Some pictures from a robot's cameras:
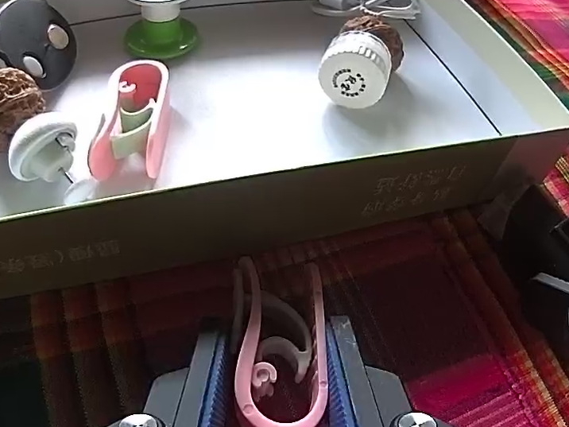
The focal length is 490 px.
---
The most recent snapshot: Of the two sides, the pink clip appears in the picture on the left.
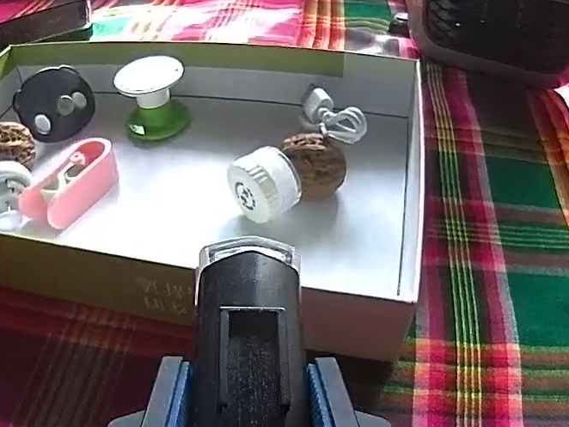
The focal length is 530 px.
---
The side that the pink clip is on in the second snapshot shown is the left.
